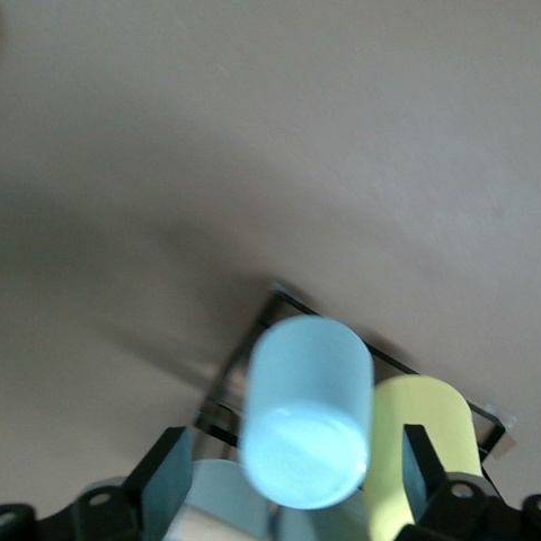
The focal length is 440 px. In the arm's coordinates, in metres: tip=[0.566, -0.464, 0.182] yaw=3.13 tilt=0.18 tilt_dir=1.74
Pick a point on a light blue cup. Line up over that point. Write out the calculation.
Light blue cup: pixel (304, 413)
Going straight down, the gripper lands at: (299, 392)
Error right in the image ≈ 0.002 m
Error up in the image ≈ -0.006 m
Image right, in the arm's axes = (cos(yaw), sin(yaw)) = (cos(3.13), sin(3.13)) = (-1.000, 0.012)
Image up, in the arm's axes = (-sin(yaw), cos(yaw)) = (-0.012, -1.000)
Move = error right · image right + error up · image up = 0.002 · (-1.000, 0.012) + (-0.006) · (-0.012, -1.000) = (-0.002, 0.006) m
Goal = tip + move = (0.566, -0.464) + (-0.002, 0.006) = (0.564, -0.458) m
Distance to move = √((-0.002)² + 0.006²) = 0.006 m
Lined up already (within 0.02 m)? 0.006 < 0.02, so yes
